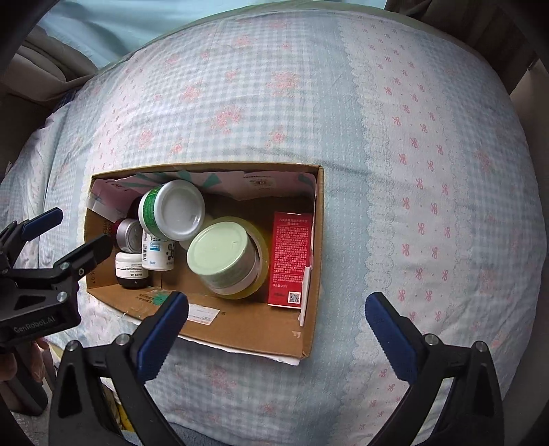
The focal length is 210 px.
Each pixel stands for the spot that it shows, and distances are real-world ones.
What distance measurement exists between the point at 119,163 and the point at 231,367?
1.383 feet

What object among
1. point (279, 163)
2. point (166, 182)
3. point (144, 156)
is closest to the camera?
point (279, 163)

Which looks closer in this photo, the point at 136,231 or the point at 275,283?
the point at 275,283

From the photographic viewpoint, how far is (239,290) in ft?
0.69

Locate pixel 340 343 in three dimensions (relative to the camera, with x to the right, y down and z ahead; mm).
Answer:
(88, 144, 244)

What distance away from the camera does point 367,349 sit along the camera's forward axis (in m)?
0.24

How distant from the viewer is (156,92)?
30.8 centimetres

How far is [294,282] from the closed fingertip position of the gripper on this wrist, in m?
0.09

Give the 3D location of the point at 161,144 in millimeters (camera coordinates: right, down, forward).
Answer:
(-193, -154, 296)

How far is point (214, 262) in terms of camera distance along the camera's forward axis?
0.627ft

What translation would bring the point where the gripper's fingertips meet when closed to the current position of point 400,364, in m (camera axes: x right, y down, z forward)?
(0.055, 0.022, -0.060)

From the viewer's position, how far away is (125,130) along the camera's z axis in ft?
1.04

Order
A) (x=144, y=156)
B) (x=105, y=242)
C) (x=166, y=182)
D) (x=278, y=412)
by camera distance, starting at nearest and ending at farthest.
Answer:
(x=105, y=242)
(x=166, y=182)
(x=278, y=412)
(x=144, y=156)

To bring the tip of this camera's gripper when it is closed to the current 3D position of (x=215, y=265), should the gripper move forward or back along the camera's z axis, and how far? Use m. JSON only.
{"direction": "forward", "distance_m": 0.059}

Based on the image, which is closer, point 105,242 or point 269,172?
point 105,242

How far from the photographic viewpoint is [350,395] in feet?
0.76

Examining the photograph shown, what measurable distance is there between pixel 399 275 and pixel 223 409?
355mm

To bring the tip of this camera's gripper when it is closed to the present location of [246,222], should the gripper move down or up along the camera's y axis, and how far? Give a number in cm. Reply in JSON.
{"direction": "up", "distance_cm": 5.0}

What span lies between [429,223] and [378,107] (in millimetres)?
180

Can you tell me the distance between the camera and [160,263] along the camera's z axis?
247 mm

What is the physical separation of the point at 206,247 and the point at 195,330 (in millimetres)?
86

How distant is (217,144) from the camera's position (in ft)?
0.91

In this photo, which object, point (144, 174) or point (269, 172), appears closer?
point (269, 172)

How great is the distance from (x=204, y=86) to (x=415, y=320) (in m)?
0.50

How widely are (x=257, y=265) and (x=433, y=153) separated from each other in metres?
0.29

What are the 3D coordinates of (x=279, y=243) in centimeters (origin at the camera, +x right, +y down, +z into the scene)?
(0.5, 0.9, 22.1)

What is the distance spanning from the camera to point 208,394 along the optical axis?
0.874 feet
